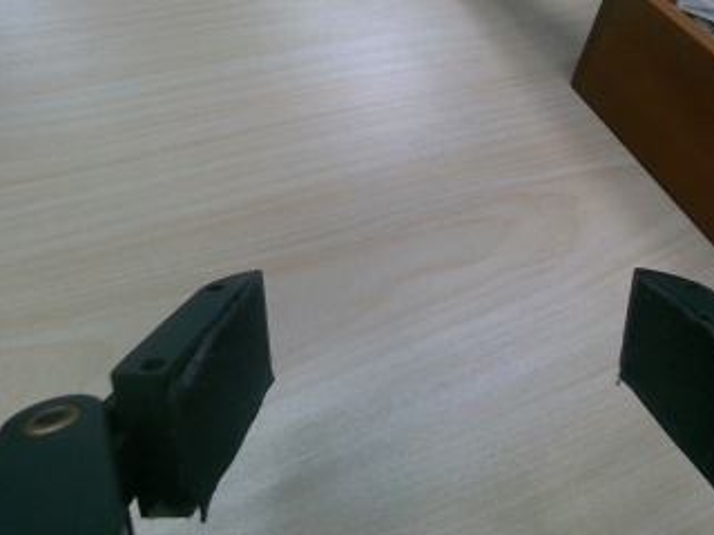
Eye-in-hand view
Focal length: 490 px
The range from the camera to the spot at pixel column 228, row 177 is 188 mm.
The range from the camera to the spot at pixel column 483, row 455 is 131 mm.
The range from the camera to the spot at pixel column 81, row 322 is 156 mm.
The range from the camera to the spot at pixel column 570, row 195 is 182 mm.
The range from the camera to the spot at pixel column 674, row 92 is 164 mm.
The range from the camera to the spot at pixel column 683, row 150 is 167 mm.
